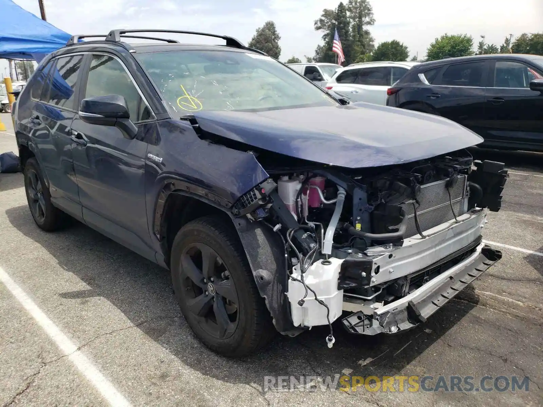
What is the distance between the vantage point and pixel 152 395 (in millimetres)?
2465

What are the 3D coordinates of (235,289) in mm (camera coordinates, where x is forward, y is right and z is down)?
(2506, -203, 480)

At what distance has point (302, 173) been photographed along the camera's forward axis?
2.53 meters

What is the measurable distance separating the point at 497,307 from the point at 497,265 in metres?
0.81

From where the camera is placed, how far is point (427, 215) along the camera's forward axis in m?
2.75

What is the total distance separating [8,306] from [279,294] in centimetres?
239

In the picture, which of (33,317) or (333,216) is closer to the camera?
(333,216)

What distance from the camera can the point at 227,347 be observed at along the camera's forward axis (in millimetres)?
2658

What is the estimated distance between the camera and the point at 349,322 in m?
2.41

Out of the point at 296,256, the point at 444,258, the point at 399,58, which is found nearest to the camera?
the point at 296,256

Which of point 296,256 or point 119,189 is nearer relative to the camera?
point 296,256

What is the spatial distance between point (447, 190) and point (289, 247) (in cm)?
121

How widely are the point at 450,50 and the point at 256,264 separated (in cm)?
5839

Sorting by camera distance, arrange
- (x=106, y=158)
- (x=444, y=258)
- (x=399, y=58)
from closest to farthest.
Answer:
(x=444, y=258) → (x=106, y=158) → (x=399, y=58)

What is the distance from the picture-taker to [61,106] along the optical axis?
166 inches

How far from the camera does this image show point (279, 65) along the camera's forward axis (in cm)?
429

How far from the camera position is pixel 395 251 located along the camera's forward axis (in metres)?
2.39

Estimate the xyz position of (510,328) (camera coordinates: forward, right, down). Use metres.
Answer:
(3.02, 1.60, 0.84)

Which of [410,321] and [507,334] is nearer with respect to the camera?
[410,321]

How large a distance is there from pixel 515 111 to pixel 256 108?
5812mm

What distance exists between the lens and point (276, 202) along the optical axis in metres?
2.42

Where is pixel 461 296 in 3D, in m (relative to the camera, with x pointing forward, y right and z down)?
(3.44, 1.45, 0.71)

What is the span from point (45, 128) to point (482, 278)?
421 cm
